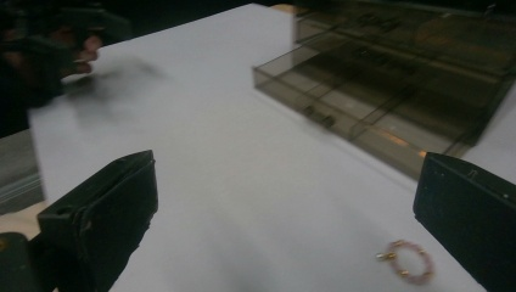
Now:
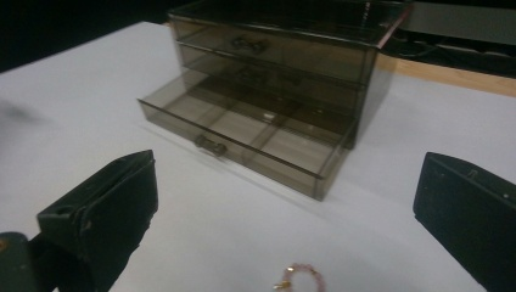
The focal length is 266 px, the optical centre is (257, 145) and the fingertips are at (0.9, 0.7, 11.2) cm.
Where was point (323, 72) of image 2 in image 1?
[460, 56]
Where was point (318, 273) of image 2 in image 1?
[426, 254]
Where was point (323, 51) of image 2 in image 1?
[466, 33]
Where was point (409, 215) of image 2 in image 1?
out of view
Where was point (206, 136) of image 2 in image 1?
[315, 108]
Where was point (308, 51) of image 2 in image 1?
[447, 32]
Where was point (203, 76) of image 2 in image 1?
[314, 53]
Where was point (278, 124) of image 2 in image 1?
[387, 109]
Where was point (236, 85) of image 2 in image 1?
[346, 66]
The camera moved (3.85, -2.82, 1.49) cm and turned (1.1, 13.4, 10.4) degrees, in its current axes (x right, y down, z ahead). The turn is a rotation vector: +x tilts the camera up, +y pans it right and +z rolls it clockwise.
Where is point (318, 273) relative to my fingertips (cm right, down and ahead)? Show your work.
Same point in image 1: (426, 254)
Lens distortion: small
With the camera's turn undone = (426, 254) rotated by (-1.1, -13.4, -10.4) degrees = (365, 223)
Shift in y = 223 - 273 = -50 px
Pixels from centre = 223 - 145 = 78 px
Depth = (focal length · move down - pixels from centre · move ahead) / shift = (266 · (-2.82) - 78 · 1.49) / (-50) = (-750.12 - 116.22) / (-50) = -866.34 / (-50) = 17.3 cm
Right of the camera = (x - centre x) · depth / focal length = (318 - 257) · 17.3 / 266 = 4.0 cm
Down from the camera = (y - centre y) · depth / focal length = (273 - 145) · 17.3 / 266 = 8.3 cm
Offset = (right, down, depth) - fingertips = (4.0, 8.3, 17.3) - (0.9, 0.7, 11.2) = (3.1, 7.6, 6.1) cm
Would closing now pinch that exact spot? no
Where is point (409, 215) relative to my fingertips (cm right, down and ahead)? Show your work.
Same point in image 1: out of view, so can't triangulate
Estimated depth ≈ 20.4 cm
Right of the camera ≈ 11.8 cm
Down from the camera ≈ 5.5 cm
Offset = (right, down, depth) - fingertips = (11.8, 5.5, 20.4) - (0.9, 0.7, 11.2) = (10.9, 4.8, 9.2) cm
Would closing now pinch that exact spot? no
